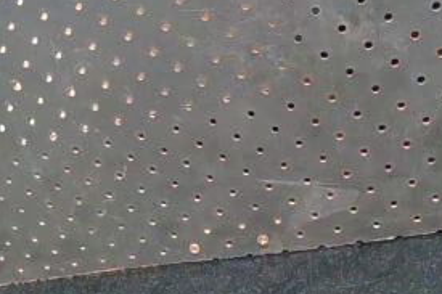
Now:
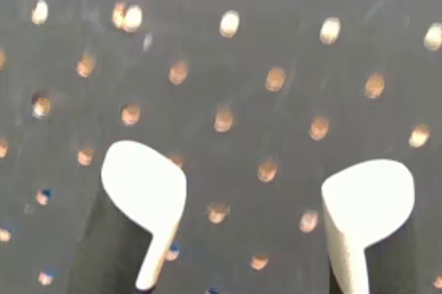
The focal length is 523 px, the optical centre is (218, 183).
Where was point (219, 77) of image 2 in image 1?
out of view
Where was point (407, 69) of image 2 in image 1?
out of view
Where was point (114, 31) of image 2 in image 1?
out of view
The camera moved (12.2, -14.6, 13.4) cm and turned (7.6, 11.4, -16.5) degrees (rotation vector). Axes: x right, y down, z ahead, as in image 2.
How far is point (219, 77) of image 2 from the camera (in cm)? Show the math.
Match in image 1: out of view, so can't triangulate
Depth ≈ 13.9 cm
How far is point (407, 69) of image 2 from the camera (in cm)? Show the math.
Match in image 1: out of view, so can't triangulate
Depth ≈ 13.4 cm
